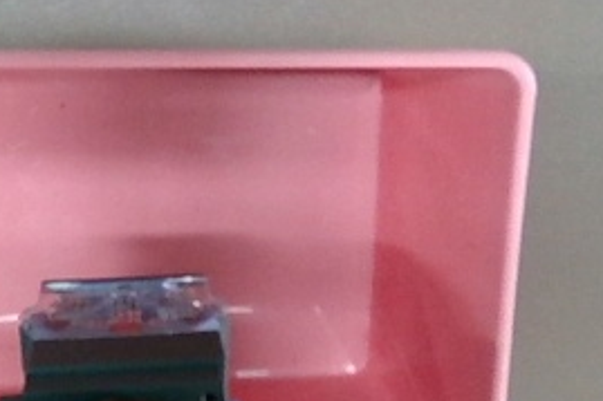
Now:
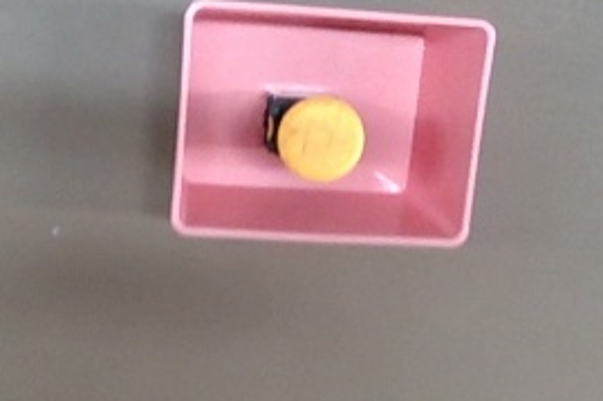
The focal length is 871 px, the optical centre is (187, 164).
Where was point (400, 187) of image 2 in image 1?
[353, 364]
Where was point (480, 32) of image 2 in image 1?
[504, 79]
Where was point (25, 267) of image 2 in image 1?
out of view
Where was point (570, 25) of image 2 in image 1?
out of view
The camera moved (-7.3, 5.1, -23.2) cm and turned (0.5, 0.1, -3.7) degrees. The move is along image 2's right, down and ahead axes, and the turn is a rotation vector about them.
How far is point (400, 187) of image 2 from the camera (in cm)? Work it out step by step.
Same point in image 1: (353, 364)
Lens distortion: small
Without the rotation = (353, 364) rotated by (-0.5, -0.1, 3.7) degrees = (338, 382)
Parallax in y = 382 - 187 = 195 px
Pixels from centre = 382 - 164 = 218 px
Depth = (focal length * move down - pixels from centre * move ahead) / parallax = (871 * 5.1 - 218 * (-23.2)) / 195 = (4442.1 - (-5057.6)) / 195 = 9499.7 / 195 = 48.7 cm
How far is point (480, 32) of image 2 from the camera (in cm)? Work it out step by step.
Same point in image 1: (504, 79)
Lens distortion: small
Without the rotation = (504, 79) rotated by (-0.5, -0.1, 3.7) degrees = (507, 107)
Parallax in y = 107 - 32 = 75 px
Pixels from centre = 107 - 164 = -57 px
Depth = (focal length * move down - pixels from centre * move ahead) / parallax = (871 * 5.1 - (-57) * (-23.2)) / 75 = (4442.1 - 1322.4) / 75 = 3119.7 / 75 = 41.6 cm
